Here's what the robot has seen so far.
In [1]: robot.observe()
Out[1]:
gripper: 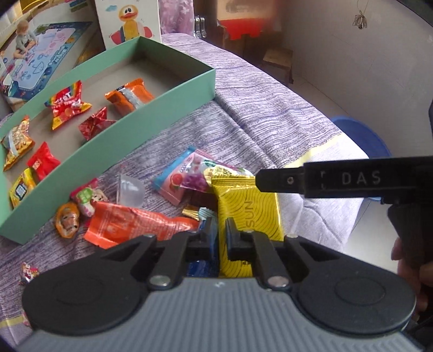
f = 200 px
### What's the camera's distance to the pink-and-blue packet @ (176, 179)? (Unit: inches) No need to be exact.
Approx. 9 inches.

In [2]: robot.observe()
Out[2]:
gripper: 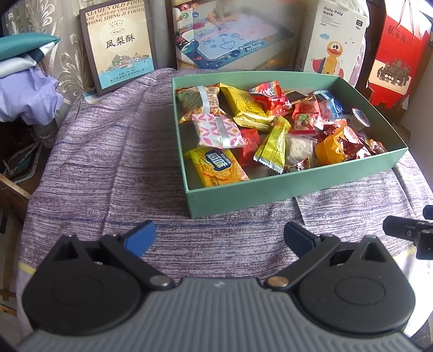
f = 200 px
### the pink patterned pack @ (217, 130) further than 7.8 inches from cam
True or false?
True.

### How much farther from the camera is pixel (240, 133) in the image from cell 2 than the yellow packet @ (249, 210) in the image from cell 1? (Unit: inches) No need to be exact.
4 inches.

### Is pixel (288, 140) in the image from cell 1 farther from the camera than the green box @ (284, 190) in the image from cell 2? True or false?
True.

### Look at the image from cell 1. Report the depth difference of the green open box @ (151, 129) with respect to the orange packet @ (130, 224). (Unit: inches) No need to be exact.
Approx. 4 inches.

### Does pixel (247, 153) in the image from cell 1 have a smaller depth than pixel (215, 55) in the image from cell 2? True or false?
True.

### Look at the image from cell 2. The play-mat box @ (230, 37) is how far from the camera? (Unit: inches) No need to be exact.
Approx. 16 inches.

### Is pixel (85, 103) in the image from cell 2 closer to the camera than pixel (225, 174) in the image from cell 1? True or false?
False.

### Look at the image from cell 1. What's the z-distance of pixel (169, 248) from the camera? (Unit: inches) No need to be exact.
Approx. 3 inches.

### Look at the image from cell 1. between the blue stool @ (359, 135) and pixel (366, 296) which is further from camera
The blue stool @ (359, 135).

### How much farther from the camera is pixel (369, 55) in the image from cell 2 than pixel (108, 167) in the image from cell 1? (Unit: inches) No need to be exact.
14 inches.

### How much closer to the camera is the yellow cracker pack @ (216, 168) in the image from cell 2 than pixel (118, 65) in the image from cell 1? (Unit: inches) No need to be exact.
4 inches.

